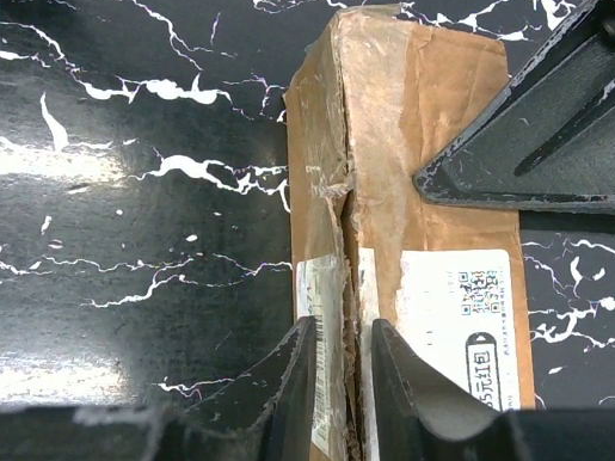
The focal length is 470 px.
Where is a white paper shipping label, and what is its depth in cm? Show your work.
Location: (317, 276)
Endpoints: (316, 258), (329, 432)
Span in pixels = √((329 - 316)² + (432 - 258)²) = 174 px
Actual span ≈ 6.5 cm
Depth = focal length · actual span / span in pixels = 470 · 6.5 / 174 = 17.6 cm
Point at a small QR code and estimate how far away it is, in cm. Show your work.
Location: (481, 288)
Endpoints: (480, 271), (482, 313)
Span in pixels = √((482 - 480)² + (313 - 271)²) = 42 px
Actual span ≈ 1.5 cm
Depth = focal length · actual span / span in pixels = 470 · 1.5 / 42 = 16.8 cm
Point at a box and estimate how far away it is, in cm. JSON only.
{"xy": [383, 91], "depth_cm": 16.0}
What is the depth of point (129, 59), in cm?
19.6
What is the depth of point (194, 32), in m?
0.207
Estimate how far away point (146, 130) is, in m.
0.196
